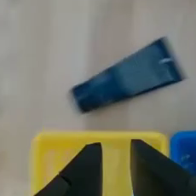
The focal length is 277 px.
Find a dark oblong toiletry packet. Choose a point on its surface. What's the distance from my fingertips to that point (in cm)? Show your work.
Where the fingertips would meet: pixel (113, 149), depth ≈ 11.0 cm
Dark oblong toiletry packet: pixel (128, 84), depth ≈ 25.5 cm
Ahead = object depth − fingertip depth = 25.5 − 11.0 = 14.5 cm
Right of the fingertips ≈ 2.8 cm
Down from the fingertips ≈ -3.4 cm
Straight-line distance = √(ahead² + right² + down²) = √(14.5² + 2.8² + (-3.4)²) = 15.2 cm
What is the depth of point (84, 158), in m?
0.086
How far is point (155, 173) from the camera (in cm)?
7.6
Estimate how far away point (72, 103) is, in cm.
29.1
